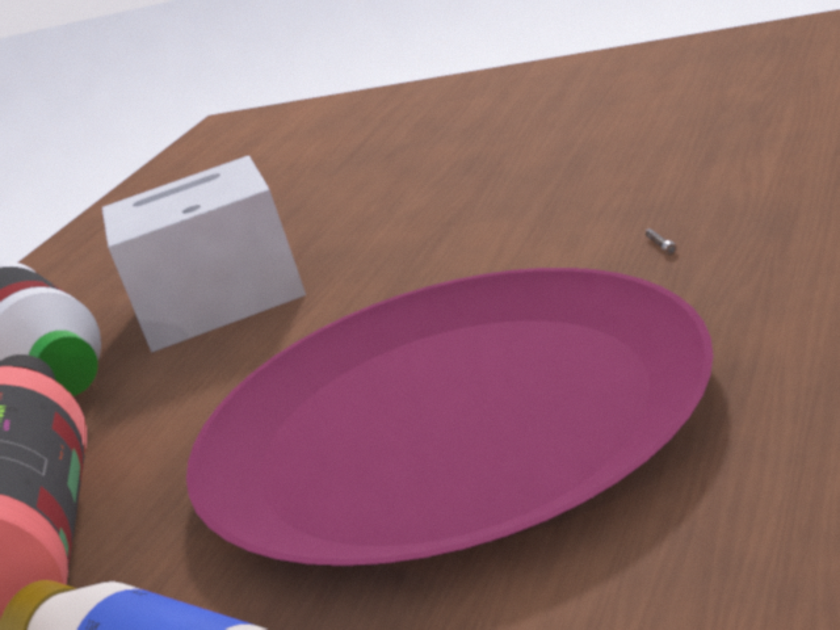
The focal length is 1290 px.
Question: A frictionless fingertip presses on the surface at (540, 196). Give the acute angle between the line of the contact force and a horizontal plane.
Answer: around 90°

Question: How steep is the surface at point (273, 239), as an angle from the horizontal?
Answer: around 90°

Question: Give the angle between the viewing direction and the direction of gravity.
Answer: around 65°

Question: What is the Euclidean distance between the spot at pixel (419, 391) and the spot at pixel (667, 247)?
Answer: around 14.4 cm

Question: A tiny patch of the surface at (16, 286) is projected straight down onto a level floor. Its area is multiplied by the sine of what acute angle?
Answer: around 83°

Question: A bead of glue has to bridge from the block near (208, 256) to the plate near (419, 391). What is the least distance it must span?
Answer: around 8.2 cm

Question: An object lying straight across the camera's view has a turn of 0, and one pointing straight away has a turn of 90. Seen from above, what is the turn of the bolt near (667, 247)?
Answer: around 75°

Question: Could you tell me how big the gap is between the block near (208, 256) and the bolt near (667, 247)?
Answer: around 18.1 cm

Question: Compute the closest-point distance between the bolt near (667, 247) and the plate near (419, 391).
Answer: around 4.7 cm

